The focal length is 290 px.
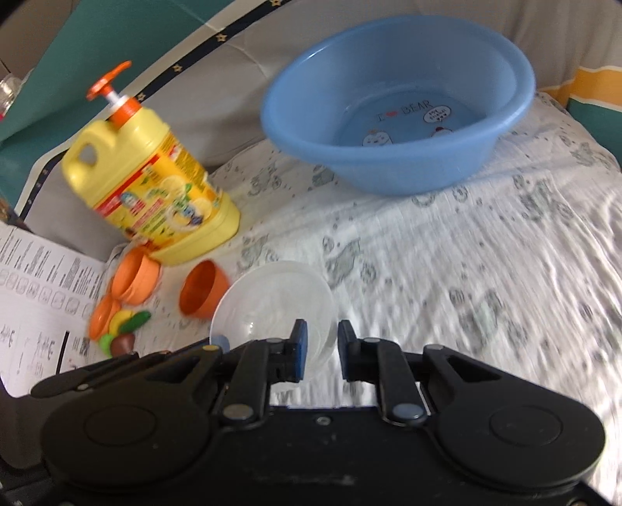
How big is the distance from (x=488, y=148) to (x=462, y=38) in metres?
0.15

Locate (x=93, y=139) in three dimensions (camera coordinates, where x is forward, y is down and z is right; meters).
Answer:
(0.220, -0.128, -0.248)

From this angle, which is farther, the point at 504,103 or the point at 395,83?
the point at 395,83

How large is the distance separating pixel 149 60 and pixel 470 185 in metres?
0.45

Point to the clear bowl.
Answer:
[272,300]

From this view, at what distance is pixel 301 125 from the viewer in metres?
0.29

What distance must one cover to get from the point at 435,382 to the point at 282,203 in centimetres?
29.1

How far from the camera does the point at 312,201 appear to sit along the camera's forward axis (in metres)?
0.31

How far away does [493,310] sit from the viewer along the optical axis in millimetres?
181

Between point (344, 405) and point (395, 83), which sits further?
point (395, 83)

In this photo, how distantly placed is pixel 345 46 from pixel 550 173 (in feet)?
0.93

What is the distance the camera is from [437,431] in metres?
0.05

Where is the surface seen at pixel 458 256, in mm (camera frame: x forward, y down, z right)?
(214, 0, 110)

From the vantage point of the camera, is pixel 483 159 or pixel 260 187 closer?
pixel 483 159

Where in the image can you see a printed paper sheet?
(35, 296)

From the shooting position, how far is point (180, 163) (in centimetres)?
27.5

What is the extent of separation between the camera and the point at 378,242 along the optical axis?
254 mm

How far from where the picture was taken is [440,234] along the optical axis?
23.1 cm

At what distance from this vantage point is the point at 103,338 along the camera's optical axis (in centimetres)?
33.1
